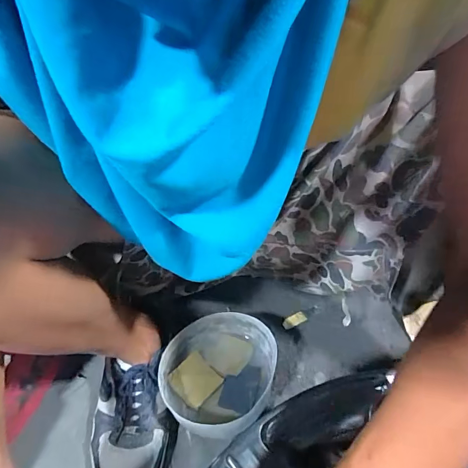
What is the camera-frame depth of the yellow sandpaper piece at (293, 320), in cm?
67.4
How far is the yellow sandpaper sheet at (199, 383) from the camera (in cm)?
54.4
